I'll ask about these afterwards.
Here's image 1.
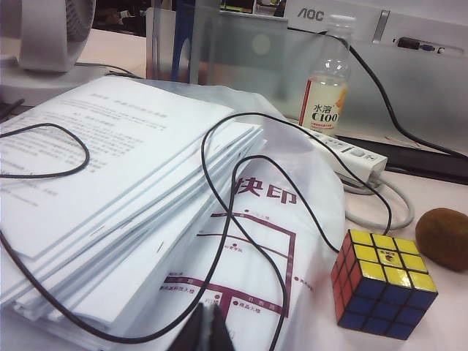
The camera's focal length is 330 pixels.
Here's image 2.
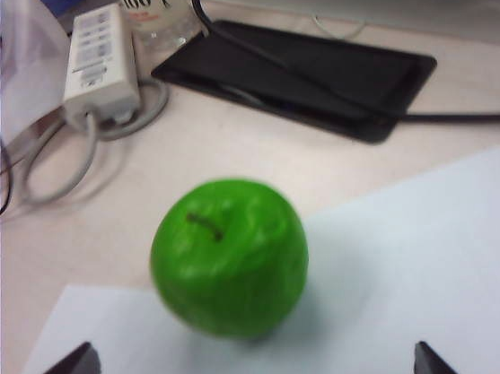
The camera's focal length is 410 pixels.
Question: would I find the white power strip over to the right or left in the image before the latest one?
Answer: Right.

